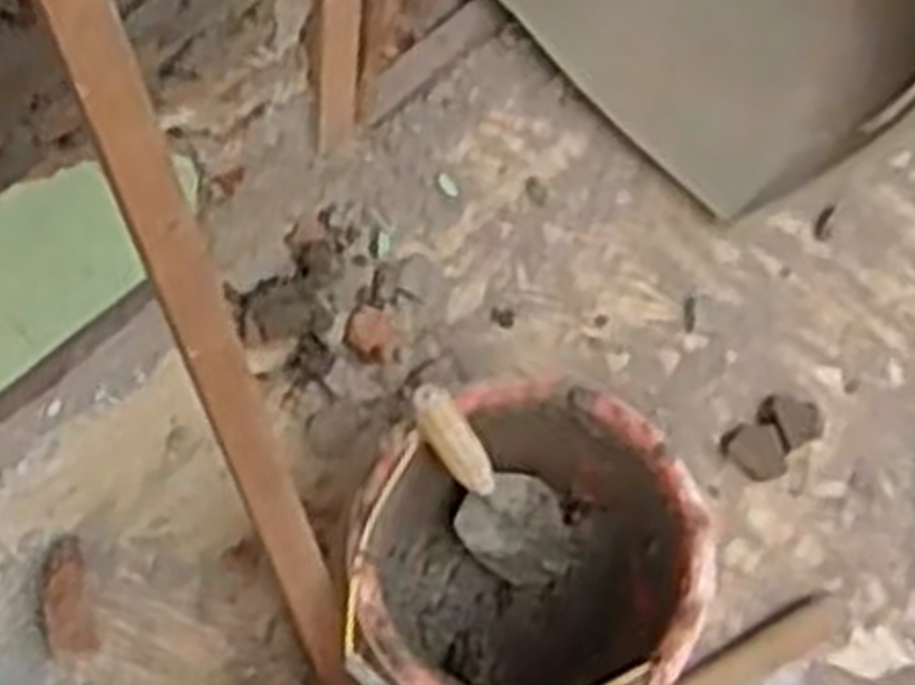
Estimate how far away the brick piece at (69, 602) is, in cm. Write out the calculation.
Edges: (57, 538), (77, 655)
Physical size ≈ 11.1 cm
Apparent size = √((77 - 57)² + (655 - 538)²) = 119 px
Focal length ≈ 1440 px
Depth = focal length × physical size / apparent size = 1440 × 11.1 / 119 = 134.3 cm
